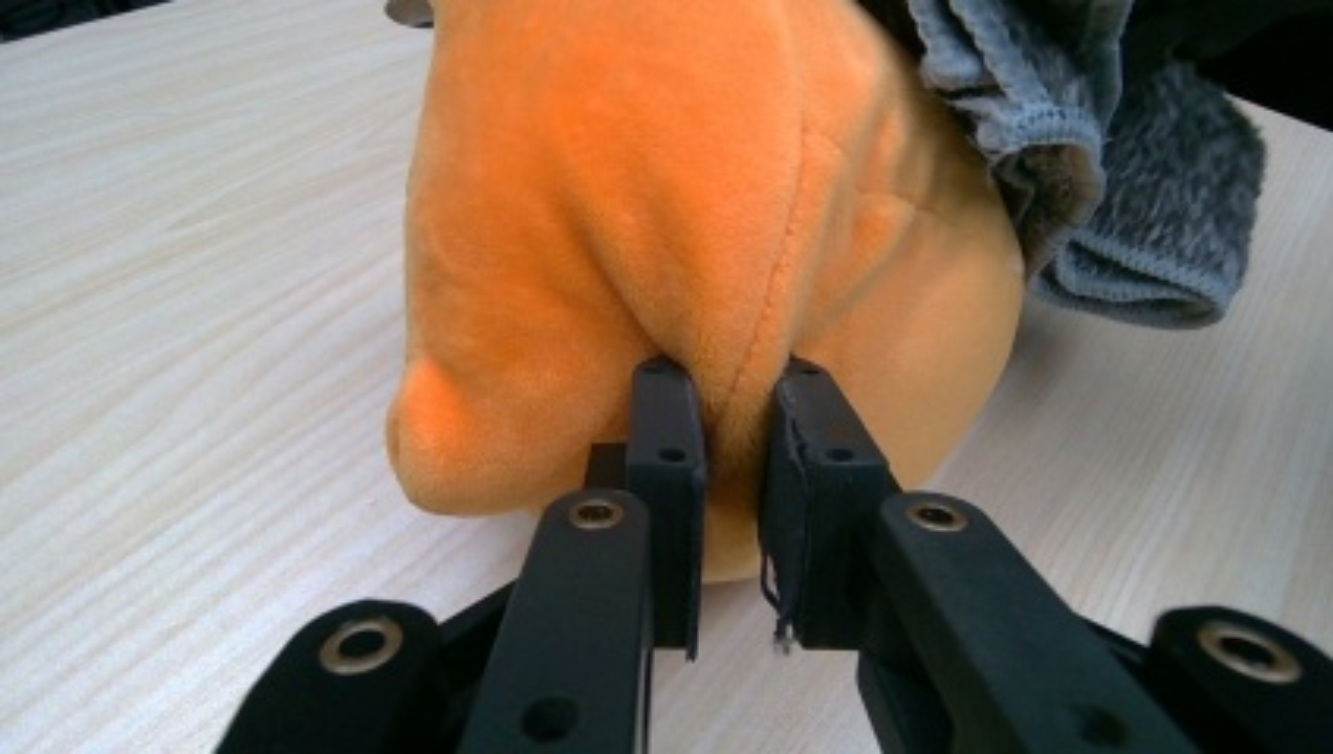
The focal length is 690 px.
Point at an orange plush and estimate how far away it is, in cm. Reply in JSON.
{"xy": [702, 196], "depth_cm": 9.0}
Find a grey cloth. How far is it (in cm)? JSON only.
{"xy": [1127, 177], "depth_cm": 14.9}
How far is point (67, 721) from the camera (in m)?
0.139
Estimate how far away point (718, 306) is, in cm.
9.3
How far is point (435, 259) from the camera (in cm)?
10.3
